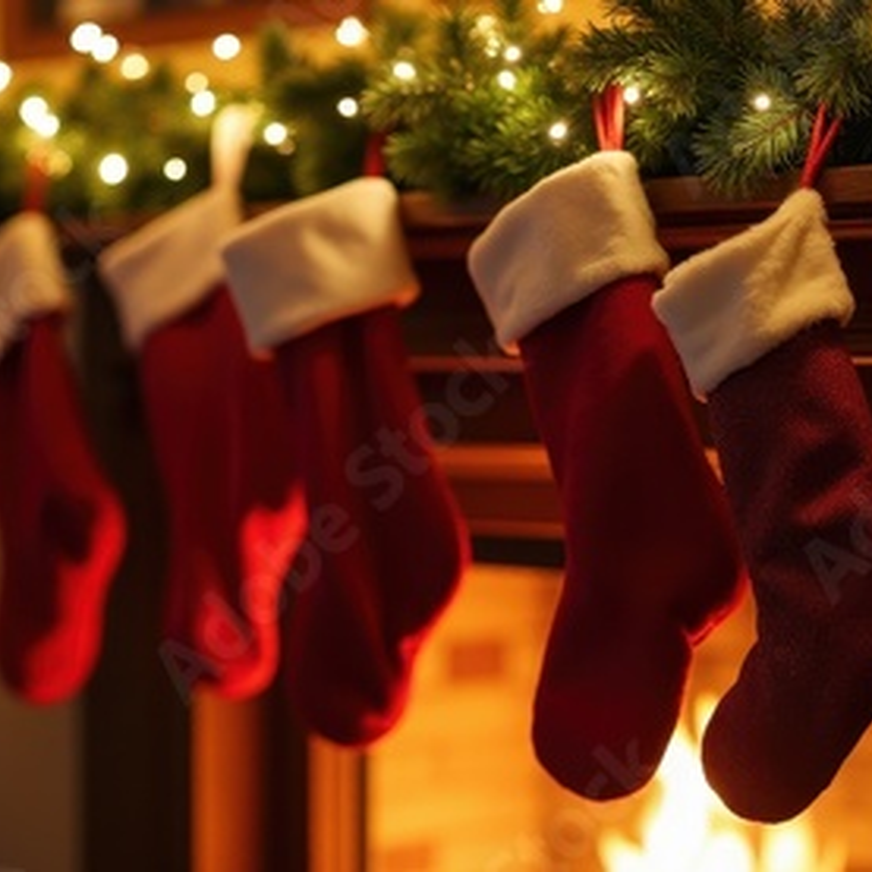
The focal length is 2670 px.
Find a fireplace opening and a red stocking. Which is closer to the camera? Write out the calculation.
Fireplace opening: pixel (552, 829), depth ~ 241.1 cm
Red stocking: pixel (609, 473), depth ~ 190.5 cm
Compare the depths: 190.5 < 241.1
Closer to the camera: red stocking
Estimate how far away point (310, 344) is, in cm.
213.0
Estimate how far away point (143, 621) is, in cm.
253.5
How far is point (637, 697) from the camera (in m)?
1.900
